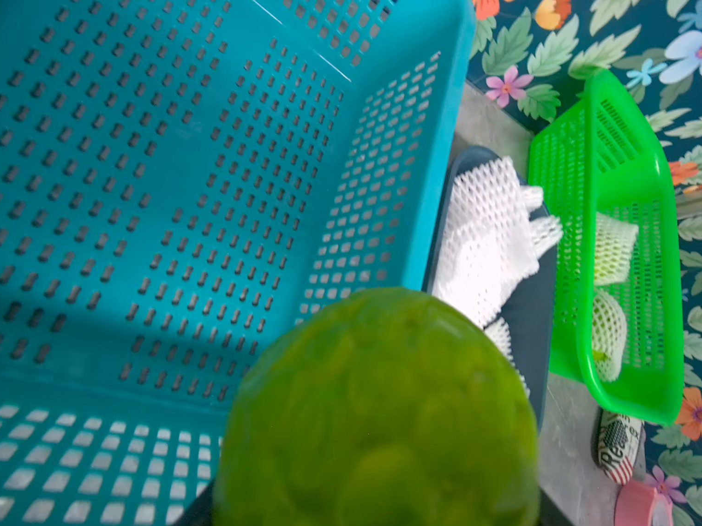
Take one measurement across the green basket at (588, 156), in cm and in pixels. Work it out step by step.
Actual size ≈ 35.0 cm
Edge pixels: (589, 79), (627, 415)
Apparent size = √((627 - 589)² + (415 - 79)²) = 338 px
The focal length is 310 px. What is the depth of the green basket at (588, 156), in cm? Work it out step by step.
Distance from the camera = focal length · actual size / apparent size = 310 · 35.0 / 338 = 32.1 cm
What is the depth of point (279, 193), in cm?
23.5
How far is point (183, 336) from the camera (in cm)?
19.2
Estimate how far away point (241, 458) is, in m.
0.061
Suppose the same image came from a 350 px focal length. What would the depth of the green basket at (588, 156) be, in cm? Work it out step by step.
Distance from the camera = focal length · actual size / apparent size = 350 · 35.0 / 338 = 36.2 cm
